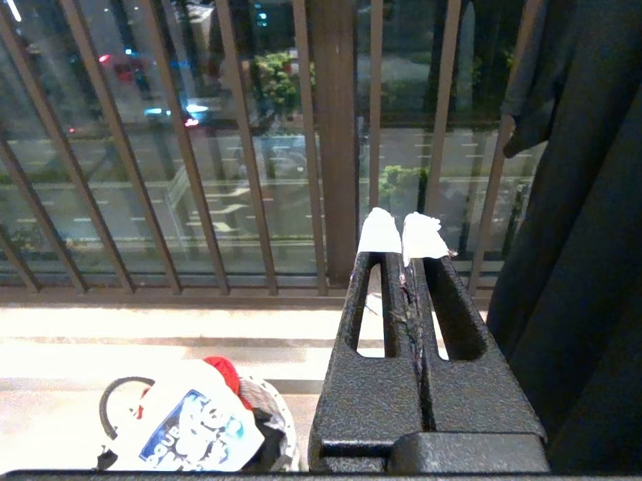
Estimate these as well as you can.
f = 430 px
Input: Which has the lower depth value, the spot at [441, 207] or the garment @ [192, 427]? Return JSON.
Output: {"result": "garment @ [192, 427]"}
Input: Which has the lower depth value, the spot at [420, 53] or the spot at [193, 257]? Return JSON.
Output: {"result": "spot at [420, 53]"}
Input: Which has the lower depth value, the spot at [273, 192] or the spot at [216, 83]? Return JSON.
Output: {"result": "spot at [216, 83]"}
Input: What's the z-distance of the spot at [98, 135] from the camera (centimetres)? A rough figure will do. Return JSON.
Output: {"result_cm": 98}
